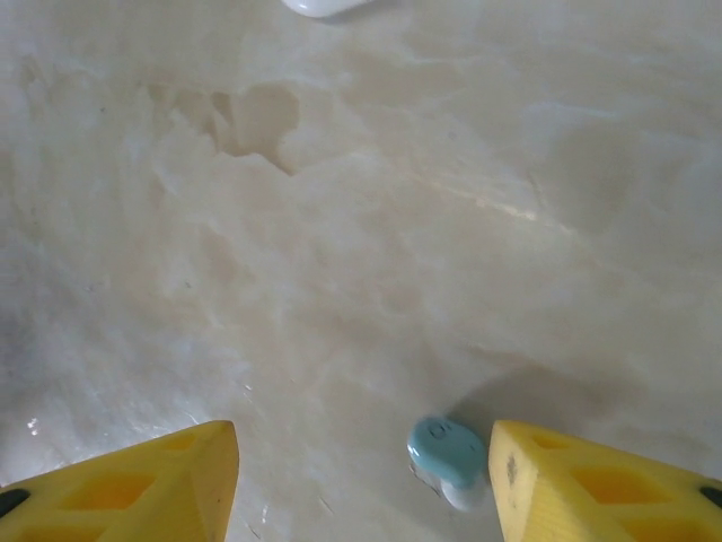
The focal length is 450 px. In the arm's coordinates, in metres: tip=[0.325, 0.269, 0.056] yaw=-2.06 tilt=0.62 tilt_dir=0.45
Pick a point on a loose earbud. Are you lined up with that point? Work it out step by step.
Loose earbud: at (449, 457)
Spot straight below the gripper: (438, 381)
Gap right in the picture ≈ 0.008 m
Gap up in the picture ≈ -0.016 m
Picture right, in the arm's axes = (cos(yaw), sin(yaw)) = (cos(-2.06), sin(-2.06)) = (-0.470, -0.883)
Picture up, in the arm's axes = (-sin(yaw), cos(yaw)) = (0.883, -0.470)
Move = gap right * picture right + gap up * picture up = 0.008 * (-0.470, -0.883) + (-0.016) * (0.883, -0.470) = (-0.018, 0.000) m
Target = tip + move = (0.325, 0.269) + (-0.018, 0.000) = (0.307, 0.269) m
Distance to move = sqrt((-0.018)^2 + 0.000^2) = 0.018 m
Lined up (within 0.02 m)? 0.018 < 0.02, so yes
